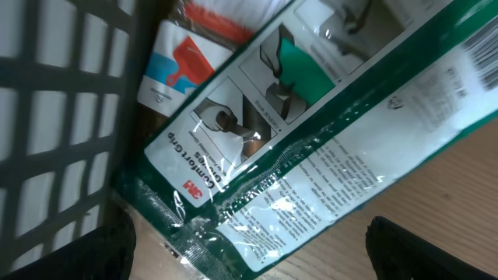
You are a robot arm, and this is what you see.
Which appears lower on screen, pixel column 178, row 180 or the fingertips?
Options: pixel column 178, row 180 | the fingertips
the fingertips

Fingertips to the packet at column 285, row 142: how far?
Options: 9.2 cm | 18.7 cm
9.2 cm

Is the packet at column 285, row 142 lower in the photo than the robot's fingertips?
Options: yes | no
no

